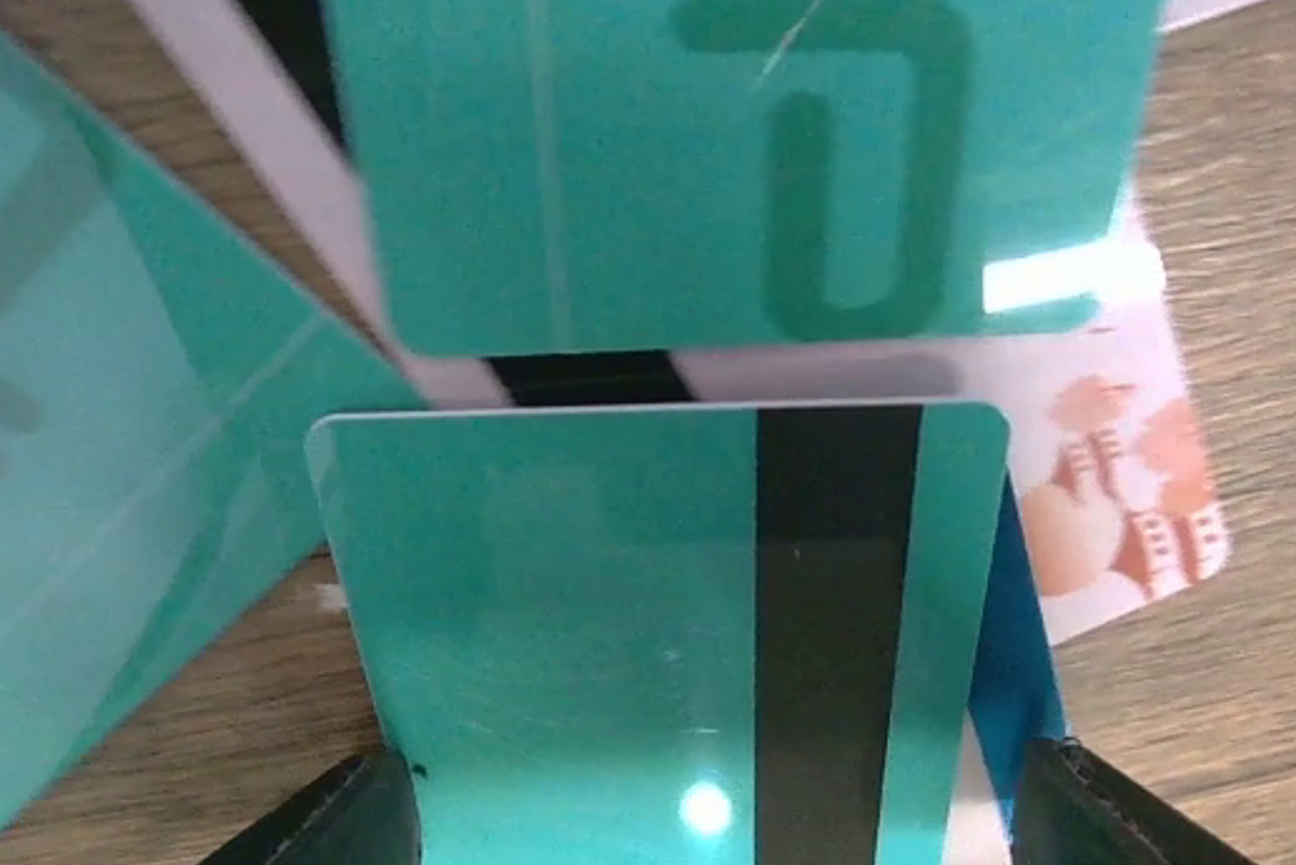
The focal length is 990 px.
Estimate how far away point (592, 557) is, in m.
0.08
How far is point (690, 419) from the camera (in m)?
0.07
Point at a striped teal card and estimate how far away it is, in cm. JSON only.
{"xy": [680, 715], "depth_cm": 9.0}
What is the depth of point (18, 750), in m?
0.09
